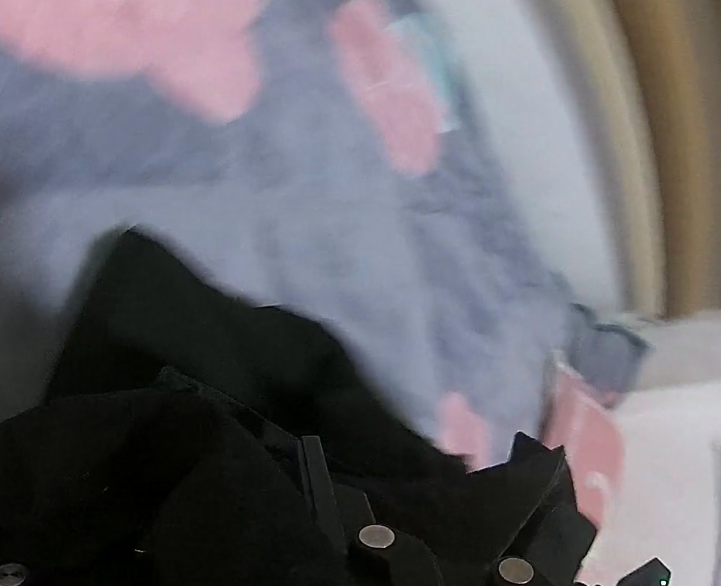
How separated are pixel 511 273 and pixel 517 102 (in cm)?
28.0

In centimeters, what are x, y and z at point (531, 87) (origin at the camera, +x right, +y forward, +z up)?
(28.5, 63.7, 32.4)

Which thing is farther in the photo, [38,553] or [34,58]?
[34,58]

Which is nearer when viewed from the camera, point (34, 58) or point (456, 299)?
point (34, 58)

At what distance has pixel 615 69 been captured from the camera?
53.6cm

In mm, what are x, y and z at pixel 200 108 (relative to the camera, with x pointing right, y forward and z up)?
(-93, 252, 116)

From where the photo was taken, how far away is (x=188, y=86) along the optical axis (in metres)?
0.246

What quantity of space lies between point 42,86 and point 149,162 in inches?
2.90

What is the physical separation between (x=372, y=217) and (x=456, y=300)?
18.8 centimetres

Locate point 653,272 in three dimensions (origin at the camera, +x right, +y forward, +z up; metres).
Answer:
(0.653, 0.850, 0.058)

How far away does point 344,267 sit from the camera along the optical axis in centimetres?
36.1

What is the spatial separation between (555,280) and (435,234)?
522mm

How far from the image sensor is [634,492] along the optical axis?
2.879 ft

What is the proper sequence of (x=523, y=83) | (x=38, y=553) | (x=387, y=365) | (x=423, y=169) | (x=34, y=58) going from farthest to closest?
1. (x=523, y=83)
2. (x=423, y=169)
3. (x=387, y=365)
4. (x=34, y=58)
5. (x=38, y=553)

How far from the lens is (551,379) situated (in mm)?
891

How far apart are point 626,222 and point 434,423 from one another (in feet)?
2.037

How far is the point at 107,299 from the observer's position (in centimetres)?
18.0

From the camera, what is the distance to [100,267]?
0.609 feet

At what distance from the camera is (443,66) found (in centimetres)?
58.1

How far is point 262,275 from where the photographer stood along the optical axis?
0.284m

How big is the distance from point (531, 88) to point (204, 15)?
549 mm

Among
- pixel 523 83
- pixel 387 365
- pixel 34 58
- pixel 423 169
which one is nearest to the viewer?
pixel 34 58

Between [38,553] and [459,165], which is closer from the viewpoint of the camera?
[38,553]
